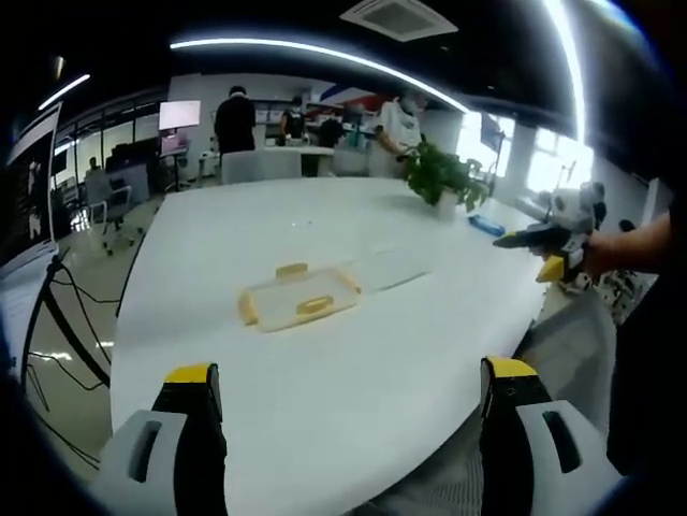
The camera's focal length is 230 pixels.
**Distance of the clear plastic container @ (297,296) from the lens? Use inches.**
14.7 inches

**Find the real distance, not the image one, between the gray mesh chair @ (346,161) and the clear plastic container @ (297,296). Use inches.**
100.3 inches

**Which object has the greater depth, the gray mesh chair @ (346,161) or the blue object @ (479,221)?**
the gray mesh chair

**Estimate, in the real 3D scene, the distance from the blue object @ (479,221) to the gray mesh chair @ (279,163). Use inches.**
40.5 inches

